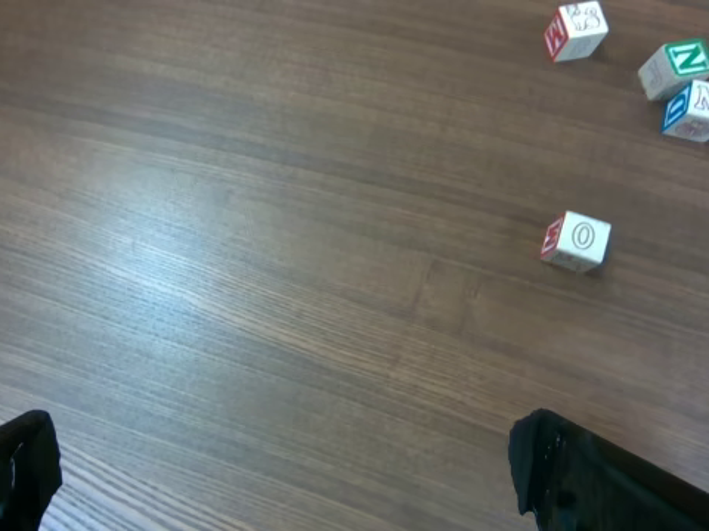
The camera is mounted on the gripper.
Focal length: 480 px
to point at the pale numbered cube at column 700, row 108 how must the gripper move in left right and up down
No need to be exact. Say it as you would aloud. Right twenty-nine centimetres, then up two centimetres.
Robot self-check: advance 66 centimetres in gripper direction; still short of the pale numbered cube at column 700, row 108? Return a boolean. False
